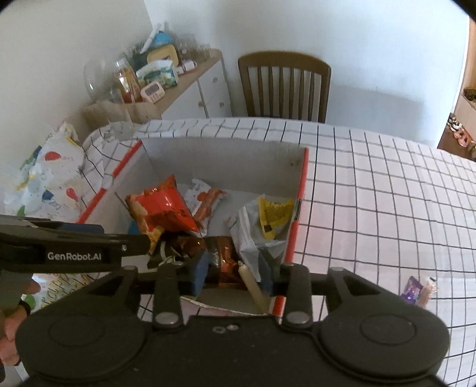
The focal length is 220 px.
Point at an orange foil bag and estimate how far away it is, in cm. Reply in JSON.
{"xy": [159, 210], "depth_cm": 26.3}
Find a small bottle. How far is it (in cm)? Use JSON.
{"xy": [124, 76], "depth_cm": 53.4}
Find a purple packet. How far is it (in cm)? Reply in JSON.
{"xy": [413, 286], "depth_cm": 20.9}
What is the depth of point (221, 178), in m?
0.355
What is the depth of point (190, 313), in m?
0.252
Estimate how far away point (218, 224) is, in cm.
33.2
